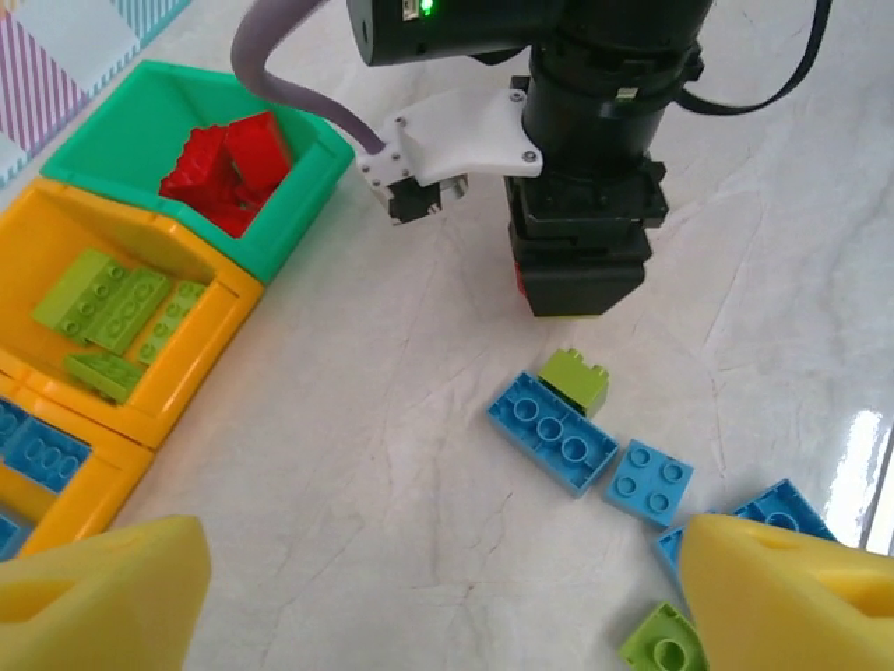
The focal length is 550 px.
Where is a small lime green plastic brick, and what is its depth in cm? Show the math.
Location: (187, 292)
Edge pixels: (141, 362), (193, 283)
Size in the image = √((193 − 141)² + (362 − 283)²) = 95 px
Real size ≈ 6.2 cm
Distance = focal length × real size / size in the image = 550 × 6.2 / 95 = 35.9 cm
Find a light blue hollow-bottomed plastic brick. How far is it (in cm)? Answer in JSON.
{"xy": [780, 506], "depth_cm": 24.7}
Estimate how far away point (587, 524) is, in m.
0.278
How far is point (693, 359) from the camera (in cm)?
30.5
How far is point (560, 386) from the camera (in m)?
0.281
